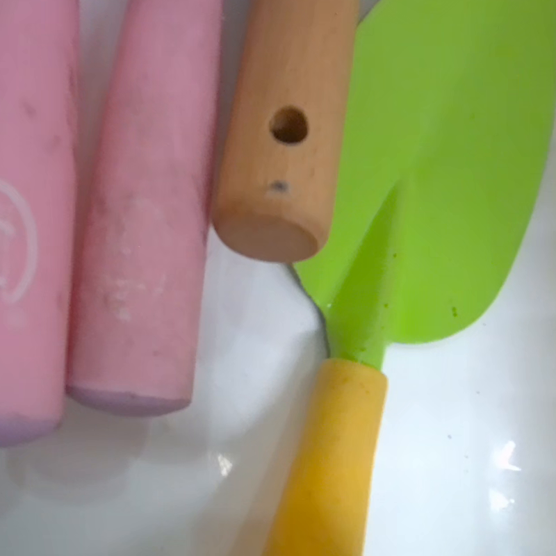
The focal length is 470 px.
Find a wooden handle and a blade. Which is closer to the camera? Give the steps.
Wooden handle: pixel (288, 94), depth ≈ 8.3 cm
Blade: pixel (454, 129), depth ≈ 12.0 cm
Comparison: 8.3 < 12.0
Answer: wooden handle
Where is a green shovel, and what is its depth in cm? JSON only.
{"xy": [388, 289], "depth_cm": 11.9}
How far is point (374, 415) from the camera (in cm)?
11.4
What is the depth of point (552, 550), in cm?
13.6
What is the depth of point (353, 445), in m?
0.111
